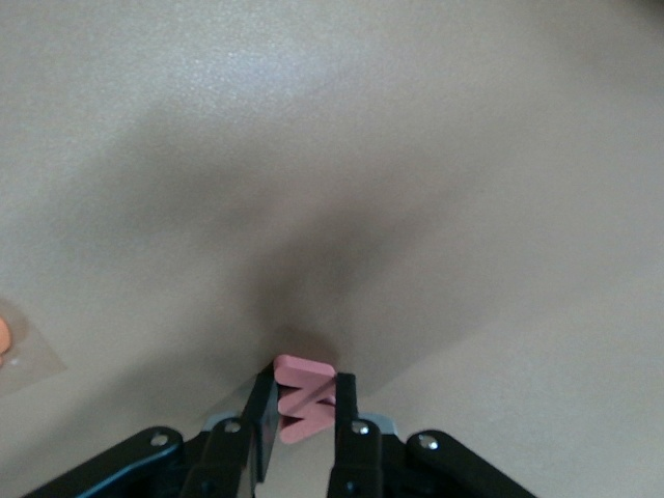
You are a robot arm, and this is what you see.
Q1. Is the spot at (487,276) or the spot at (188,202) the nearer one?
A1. the spot at (188,202)

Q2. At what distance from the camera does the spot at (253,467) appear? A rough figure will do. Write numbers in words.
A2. twelve centimetres

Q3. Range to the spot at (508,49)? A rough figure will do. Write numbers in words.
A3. fourteen centimetres

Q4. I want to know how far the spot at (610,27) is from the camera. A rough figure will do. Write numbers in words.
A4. fourteen centimetres

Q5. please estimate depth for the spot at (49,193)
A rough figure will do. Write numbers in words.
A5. thirteen centimetres

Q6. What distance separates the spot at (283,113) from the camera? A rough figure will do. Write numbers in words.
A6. thirteen centimetres

